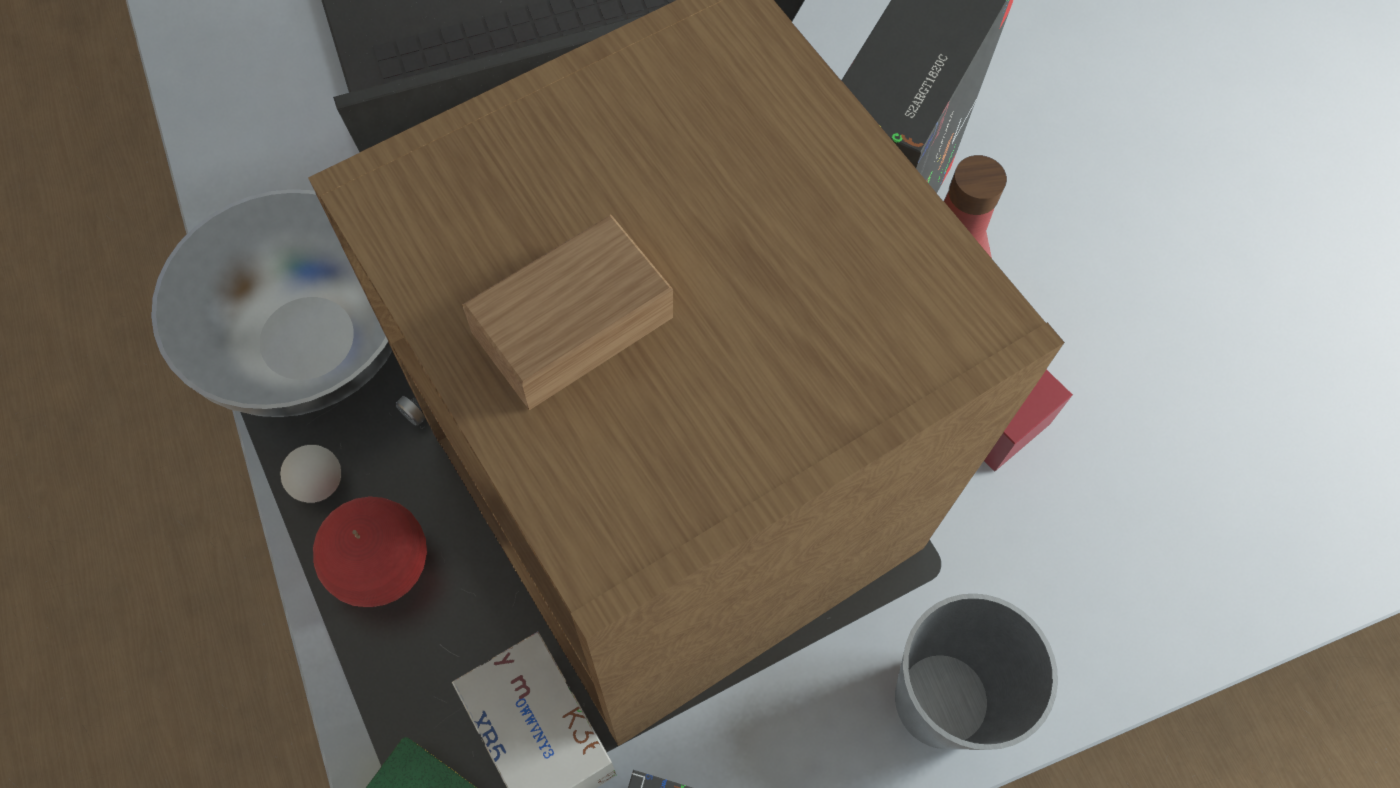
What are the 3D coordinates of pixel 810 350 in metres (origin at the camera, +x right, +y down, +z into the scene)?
(0.049, -0.019, 0.524)

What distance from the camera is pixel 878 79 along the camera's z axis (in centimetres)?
71.4

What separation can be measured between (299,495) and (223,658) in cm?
78.7

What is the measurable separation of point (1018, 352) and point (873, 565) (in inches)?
10.36

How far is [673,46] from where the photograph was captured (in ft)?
1.94

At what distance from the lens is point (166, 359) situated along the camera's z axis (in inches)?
31.14

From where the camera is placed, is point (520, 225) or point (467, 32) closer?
point (520, 225)

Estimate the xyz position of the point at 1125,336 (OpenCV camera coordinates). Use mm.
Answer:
(324, -44, 895)

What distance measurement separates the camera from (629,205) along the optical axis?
553 millimetres

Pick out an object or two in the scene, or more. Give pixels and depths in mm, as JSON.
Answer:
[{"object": "bowl", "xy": [267, 309], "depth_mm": 881}, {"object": "block", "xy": [569, 311], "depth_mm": 497}]

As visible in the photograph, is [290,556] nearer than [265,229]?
Yes

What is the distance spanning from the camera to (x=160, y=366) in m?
1.63

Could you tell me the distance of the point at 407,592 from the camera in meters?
0.80

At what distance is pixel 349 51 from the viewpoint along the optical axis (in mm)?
973

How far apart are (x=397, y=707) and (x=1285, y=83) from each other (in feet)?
2.85

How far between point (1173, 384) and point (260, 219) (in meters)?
0.69

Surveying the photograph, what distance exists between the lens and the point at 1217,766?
4.735ft

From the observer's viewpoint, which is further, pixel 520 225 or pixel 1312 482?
pixel 1312 482
